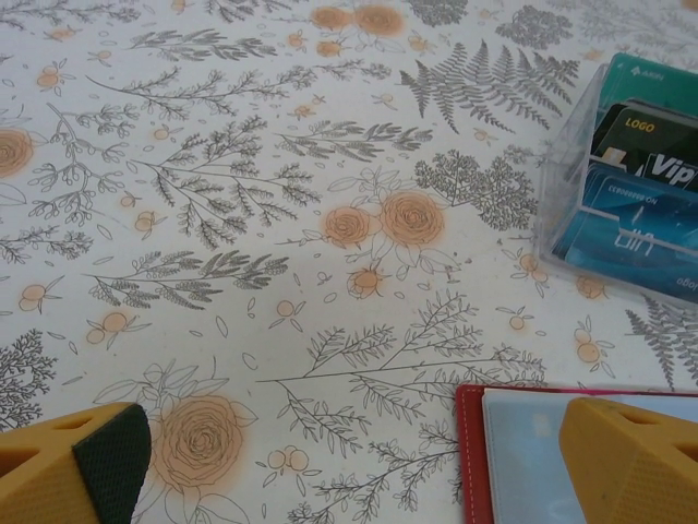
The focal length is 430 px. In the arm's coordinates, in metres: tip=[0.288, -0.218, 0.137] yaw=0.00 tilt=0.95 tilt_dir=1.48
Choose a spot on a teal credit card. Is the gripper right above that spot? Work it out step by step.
Teal credit card: pixel (634, 76)
Where the gripper would land: (322, 464)
Error right in the image ≈ 0.177 m
Error up in the image ≈ 0.203 m
Image right, in the arm's axes = (cos(yaw), sin(yaw)) = (cos(0.00), sin(0.00)) = (1.000, 0.000)
Image up, in the arm's axes = (-sin(yaw), cos(yaw)) = (0.000, 1.000)
Move = error right · image right + error up · image up = 0.177 · (1.000, 0.000) + 0.203 · (0.000, 1.000) = (0.177, 0.203) m
Goal = tip + move = (0.288, -0.218) + (0.177, 0.203) = (0.465, -0.015) m
Distance to move = √(0.177² + 0.203²) = 0.269 m
Lined up (within 0.02 m)? 0.269 ≥ 0.02, so no
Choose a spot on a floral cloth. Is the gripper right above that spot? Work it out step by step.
Floral cloth: pixel (269, 204)
Where the gripper would land: (322, 464)
Error right in the image ≈ -0.036 m
Error up in the image ≈ 0.147 m
Image right, in the arm's axes = (cos(yaw), sin(yaw)) = (cos(0.00), sin(0.00)) = (1.000, 0.000)
Image up, in the arm's axes = (-sin(yaw), cos(yaw)) = (0.000, 1.000)
Move = error right · image right + error up · image up = -0.036 · (1.000, 0.000) + 0.147 · (0.000, 1.000) = (-0.036, 0.147) m
Goal = tip + move = (0.288, -0.218) + (-0.036, 0.147) = (0.252, -0.071) m
Distance to move = √((-0.036)² + 0.147²) = 0.151 m
Lined up (within 0.02 m)? 0.151 ≥ 0.02, so no
